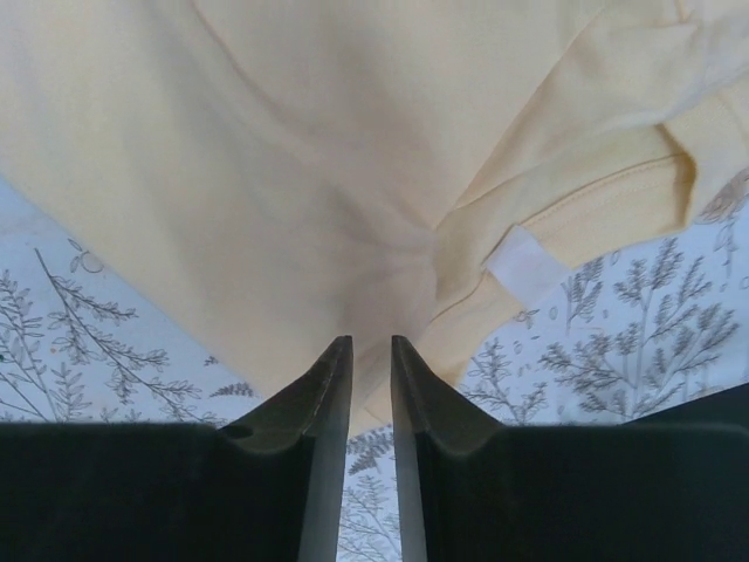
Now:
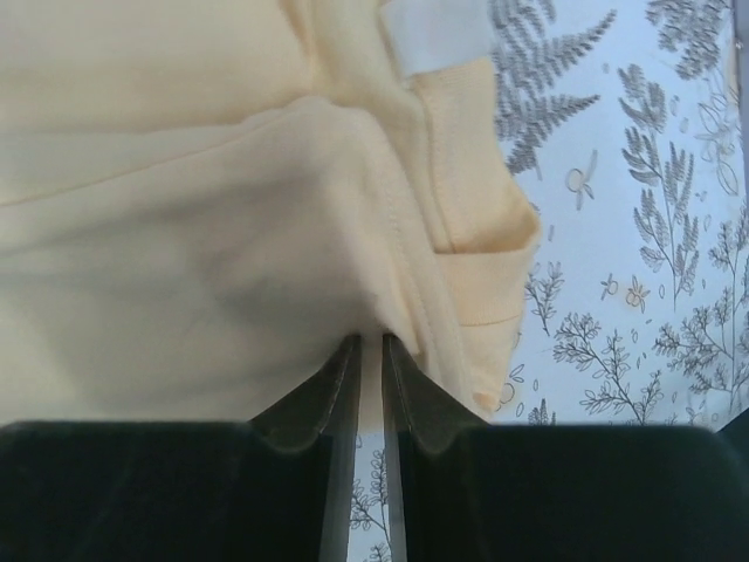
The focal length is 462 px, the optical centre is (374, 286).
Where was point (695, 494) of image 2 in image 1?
on the gripper
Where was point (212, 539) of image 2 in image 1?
on the gripper
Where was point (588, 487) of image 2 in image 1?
on the gripper
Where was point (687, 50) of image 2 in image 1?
out of view
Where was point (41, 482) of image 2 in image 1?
on the gripper
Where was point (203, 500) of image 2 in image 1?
on the gripper
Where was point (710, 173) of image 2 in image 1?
out of view
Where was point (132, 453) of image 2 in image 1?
on the gripper
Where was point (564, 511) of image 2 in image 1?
on the gripper
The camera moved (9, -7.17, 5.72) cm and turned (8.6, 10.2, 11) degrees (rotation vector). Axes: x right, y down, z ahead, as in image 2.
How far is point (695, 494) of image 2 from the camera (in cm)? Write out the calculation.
In image 1: it moves with the camera, so can't triangulate
Estimated depth ≈ 3.0 cm
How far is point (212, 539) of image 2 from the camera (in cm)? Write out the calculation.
In image 1: it moves with the camera, so can't triangulate
Estimated depth ≈ 3.9 cm
